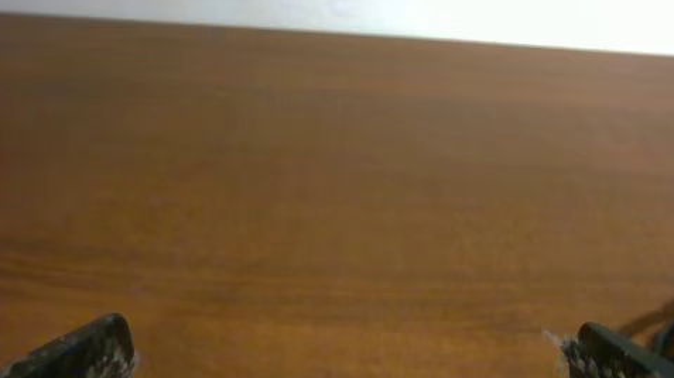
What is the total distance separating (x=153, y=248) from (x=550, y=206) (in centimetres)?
29.6

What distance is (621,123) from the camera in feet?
1.464

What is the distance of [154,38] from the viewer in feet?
1.844

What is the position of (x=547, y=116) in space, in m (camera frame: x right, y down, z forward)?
(0.214, -0.074, 0.452)

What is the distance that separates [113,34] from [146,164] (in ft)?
0.907

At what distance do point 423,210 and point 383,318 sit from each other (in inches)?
3.98

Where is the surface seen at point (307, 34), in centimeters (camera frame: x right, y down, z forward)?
(-3.7, -19.7, 58.3)

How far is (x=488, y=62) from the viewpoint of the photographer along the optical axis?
0.539m

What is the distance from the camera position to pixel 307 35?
1.901ft

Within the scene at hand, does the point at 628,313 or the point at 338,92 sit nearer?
the point at 628,313

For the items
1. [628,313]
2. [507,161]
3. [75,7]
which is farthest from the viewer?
[75,7]

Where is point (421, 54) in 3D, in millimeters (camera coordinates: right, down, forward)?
(103, -164, 550)

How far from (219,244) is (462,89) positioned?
312 mm

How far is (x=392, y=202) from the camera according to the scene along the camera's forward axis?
0.355 metres

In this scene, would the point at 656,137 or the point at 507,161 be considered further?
the point at 656,137

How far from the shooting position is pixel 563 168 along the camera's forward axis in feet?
1.278

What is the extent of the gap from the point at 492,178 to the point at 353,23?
1.006 ft

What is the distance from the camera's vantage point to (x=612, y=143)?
0.420 metres

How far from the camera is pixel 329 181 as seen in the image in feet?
1.222

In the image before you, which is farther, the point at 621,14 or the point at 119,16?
the point at 119,16

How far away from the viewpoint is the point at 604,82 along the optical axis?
510 millimetres

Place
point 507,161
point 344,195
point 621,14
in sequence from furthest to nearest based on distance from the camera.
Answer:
point 621,14 > point 507,161 > point 344,195

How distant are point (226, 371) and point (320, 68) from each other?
1.171ft
